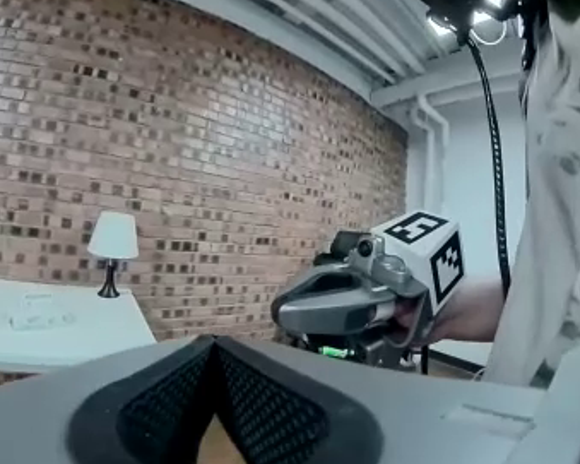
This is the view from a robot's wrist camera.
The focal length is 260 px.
What margin of depth does the spot at pixel (178, 103) have over the spot at pixel (69, 240)? -> approximately 28.5 centimetres
Tell me: the spot at pixel (62, 362) or the spot at pixel (53, 161), which is nearer the camera? -> the spot at pixel (62, 362)
Is the spot at pixel (442, 172) located more distant from the camera compared to the spot at pixel (236, 367)? -> yes
